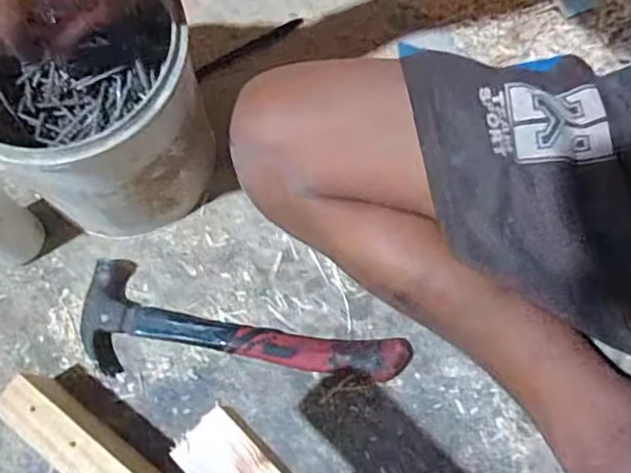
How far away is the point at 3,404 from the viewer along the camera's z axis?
0.430 metres

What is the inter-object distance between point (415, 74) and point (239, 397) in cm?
30.7

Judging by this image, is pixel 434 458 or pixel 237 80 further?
pixel 237 80

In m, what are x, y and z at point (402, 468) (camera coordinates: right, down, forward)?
(0.073, 0.195, 0.481)

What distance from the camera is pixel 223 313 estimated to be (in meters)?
0.519

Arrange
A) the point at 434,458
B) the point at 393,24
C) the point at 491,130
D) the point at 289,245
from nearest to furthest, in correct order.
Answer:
the point at 491,130, the point at 434,458, the point at 289,245, the point at 393,24

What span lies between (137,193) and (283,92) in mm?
143

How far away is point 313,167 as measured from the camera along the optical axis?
1.455ft

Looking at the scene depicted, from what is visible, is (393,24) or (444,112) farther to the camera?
(393,24)

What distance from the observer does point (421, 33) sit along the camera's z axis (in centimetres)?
61.6

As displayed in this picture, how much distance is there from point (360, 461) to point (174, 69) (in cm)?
34.7

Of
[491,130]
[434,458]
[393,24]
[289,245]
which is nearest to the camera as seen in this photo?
[491,130]

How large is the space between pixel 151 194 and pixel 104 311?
11.6 cm

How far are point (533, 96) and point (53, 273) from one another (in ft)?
1.447

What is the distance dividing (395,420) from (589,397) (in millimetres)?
151

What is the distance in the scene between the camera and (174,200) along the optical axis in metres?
0.509

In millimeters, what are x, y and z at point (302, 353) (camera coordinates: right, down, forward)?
(-12, 101, 491)

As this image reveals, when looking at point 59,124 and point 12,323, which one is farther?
point 12,323

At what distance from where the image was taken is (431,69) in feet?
1.460

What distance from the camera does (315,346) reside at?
494 millimetres

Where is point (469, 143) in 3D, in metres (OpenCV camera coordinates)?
(0.114, -0.069, 0.436)

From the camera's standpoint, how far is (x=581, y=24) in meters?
0.628

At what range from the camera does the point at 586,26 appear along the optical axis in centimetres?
62.7
